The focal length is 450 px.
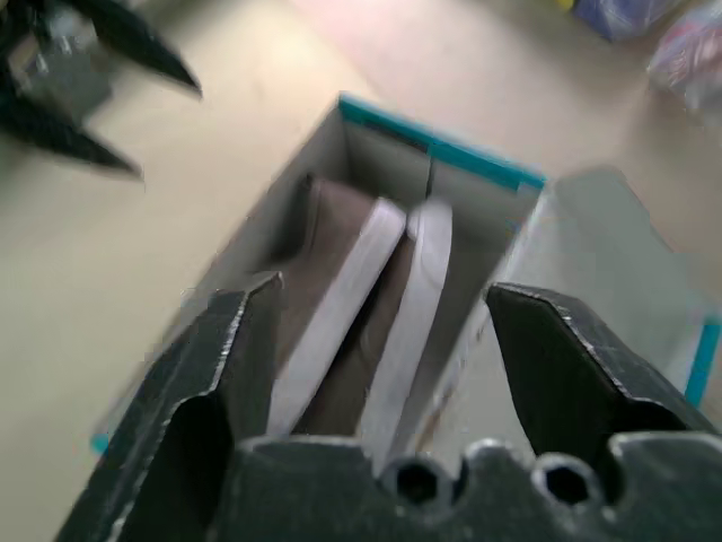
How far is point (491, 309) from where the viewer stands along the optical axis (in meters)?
0.104

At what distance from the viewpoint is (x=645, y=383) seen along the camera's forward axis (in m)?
0.061

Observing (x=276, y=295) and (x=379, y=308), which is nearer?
(x=276, y=295)

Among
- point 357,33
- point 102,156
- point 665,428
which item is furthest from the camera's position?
point 357,33

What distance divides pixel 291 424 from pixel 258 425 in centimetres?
13.6

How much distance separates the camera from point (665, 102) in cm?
35.4

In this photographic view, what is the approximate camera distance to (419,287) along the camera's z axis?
22.3 centimetres

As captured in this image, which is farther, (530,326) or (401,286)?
(401,286)

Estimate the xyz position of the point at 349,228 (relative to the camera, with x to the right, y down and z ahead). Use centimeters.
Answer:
(-0.4, -2.2, 23.6)

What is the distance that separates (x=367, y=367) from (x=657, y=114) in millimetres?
317

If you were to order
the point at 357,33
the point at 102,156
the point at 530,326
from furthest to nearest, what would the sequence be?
the point at 357,33
the point at 102,156
the point at 530,326

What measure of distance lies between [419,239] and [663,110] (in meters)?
0.264

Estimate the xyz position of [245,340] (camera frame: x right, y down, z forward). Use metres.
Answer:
(-0.018, 0.011, 0.072)

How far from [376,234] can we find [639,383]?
0.178 metres

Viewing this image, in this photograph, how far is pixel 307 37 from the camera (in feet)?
1.384

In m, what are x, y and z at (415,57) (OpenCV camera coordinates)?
(0.053, -0.193, 0.404)

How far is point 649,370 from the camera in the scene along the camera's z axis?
0.207 feet

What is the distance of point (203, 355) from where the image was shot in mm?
65

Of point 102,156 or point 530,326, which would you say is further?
point 102,156

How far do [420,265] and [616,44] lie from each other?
0.315m

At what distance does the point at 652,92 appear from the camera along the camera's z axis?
0.360 m

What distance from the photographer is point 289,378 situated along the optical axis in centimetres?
20.3

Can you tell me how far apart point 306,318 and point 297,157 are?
8.8 centimetres
